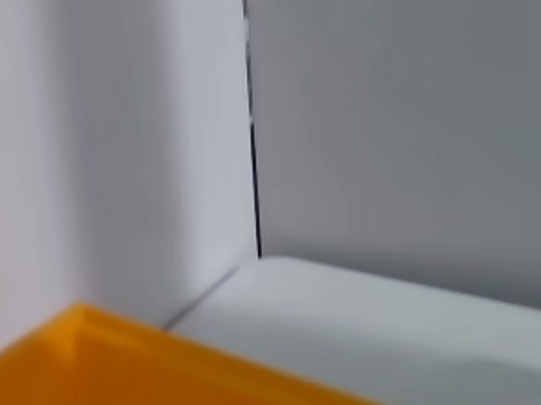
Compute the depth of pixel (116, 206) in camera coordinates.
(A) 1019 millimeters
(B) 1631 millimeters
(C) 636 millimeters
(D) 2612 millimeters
(C) 636 millimeters
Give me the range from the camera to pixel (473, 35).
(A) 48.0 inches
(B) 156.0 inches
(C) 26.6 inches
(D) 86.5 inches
(C) 26.6 inches
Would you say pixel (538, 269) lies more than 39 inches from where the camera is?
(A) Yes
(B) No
(B) No
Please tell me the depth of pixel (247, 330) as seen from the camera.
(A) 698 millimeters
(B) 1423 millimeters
(A) 698 millimeters
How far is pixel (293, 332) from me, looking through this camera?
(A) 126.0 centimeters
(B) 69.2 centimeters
(B) 69.2 centimeters
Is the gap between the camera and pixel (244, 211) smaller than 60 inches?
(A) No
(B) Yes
(B) Yes
